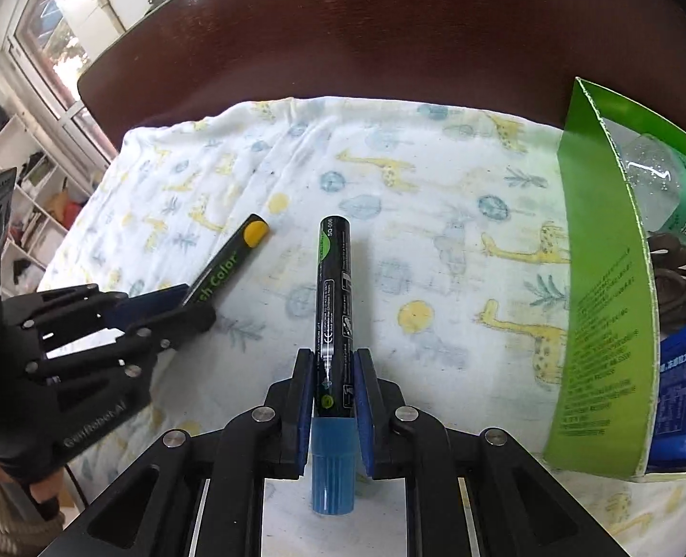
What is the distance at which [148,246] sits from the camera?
0.21 meters

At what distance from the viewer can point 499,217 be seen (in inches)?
5.91

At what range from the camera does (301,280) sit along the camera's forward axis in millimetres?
158

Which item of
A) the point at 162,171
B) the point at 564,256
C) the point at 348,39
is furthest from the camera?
the point at 162,171

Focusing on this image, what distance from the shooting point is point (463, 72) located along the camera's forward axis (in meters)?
0.15

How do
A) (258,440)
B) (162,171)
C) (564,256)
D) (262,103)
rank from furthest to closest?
1. (162,171)
2. (262,103)
3. (564,256)
4. (258,440)

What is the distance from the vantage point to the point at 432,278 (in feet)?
0.47

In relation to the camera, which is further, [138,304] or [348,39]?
[348,39]

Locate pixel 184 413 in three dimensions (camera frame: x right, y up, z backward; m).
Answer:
(-0.087, -0.074, -0.132)

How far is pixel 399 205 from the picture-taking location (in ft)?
0.55

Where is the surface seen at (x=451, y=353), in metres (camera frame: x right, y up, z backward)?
(0.049, -0.033, -0.123)

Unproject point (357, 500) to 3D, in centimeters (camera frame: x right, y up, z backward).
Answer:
(0.7, -9.4, -9.9)

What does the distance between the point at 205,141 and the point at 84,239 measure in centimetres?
19.9

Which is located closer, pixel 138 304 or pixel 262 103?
pixel 138 304

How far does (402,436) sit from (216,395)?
106 millimetres

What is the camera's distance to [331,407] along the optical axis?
0.10 metres

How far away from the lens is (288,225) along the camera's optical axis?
0.18 meters

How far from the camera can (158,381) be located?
0.14m

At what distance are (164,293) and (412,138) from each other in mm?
197

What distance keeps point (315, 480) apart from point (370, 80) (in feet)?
0.79

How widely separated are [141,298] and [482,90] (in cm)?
25.2

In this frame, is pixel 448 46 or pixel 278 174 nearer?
pixel 448 46

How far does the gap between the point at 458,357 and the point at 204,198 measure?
0.710ft
